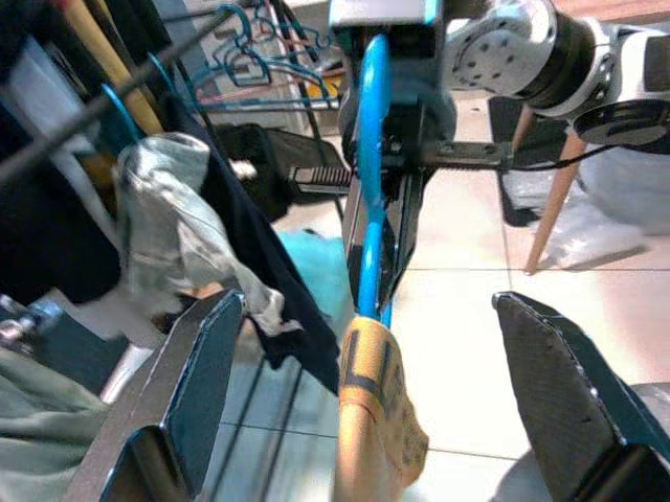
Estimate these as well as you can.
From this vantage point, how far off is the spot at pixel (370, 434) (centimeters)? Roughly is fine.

The distance between the lens and the spot at pixel (370, 434) is 11 cm.

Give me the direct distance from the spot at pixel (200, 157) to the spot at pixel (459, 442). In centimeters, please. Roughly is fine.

Measured point to point, the spot at pixel (200, 157) and the spot at pixel (459, 442) are 79 cm apart.

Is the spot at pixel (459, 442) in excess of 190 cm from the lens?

No.

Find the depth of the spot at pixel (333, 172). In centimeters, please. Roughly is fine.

The spot at pixel (333, 172) sits 25 cm from the camera.

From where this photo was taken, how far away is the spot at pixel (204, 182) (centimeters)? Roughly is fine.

The depth at the spot at pixel (204, 182) is 58 cm.

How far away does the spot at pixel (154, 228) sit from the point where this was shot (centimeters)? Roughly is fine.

From where the picture was taken, the spot at pixel (154, 228) is about 54 cm away.

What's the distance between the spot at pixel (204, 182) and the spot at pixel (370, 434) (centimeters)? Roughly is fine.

From the spot at pixel (204, 182) to the spot at pixel (370, 434) it is 52 cm.

